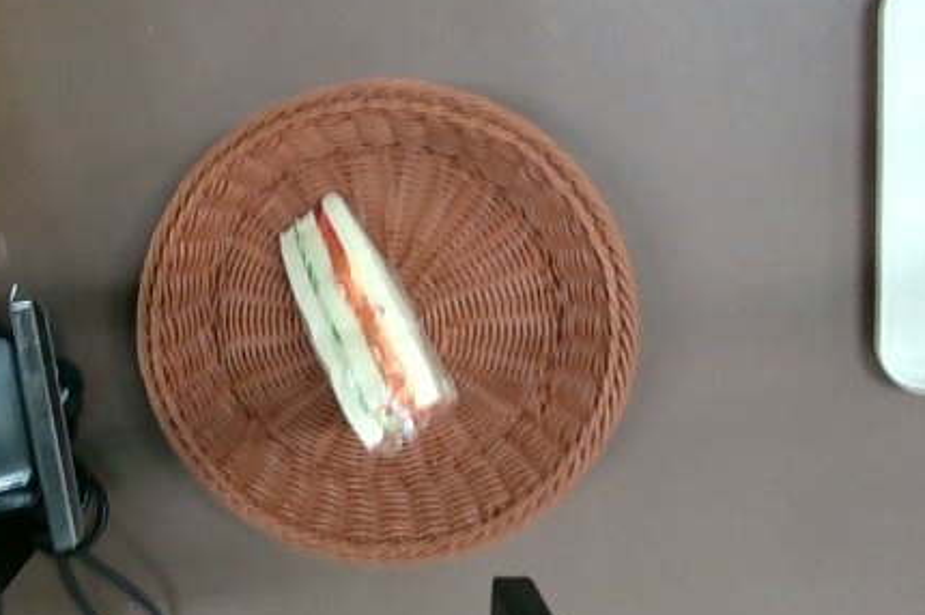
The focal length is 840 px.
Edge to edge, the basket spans 0.294 metres.
